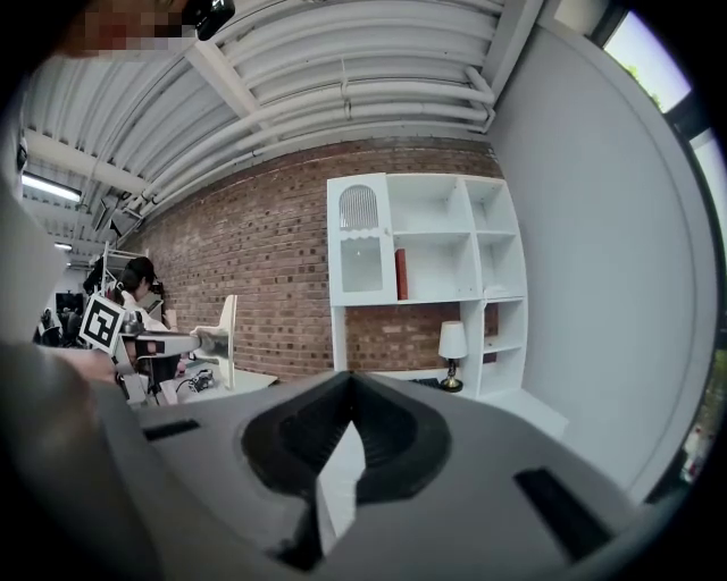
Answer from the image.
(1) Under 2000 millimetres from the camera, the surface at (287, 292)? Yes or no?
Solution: Yes
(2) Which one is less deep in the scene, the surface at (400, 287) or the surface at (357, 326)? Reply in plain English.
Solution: the surface at (400, 287)
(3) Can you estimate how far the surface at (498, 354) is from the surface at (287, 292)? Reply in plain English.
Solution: Close to 1441 millimetres.
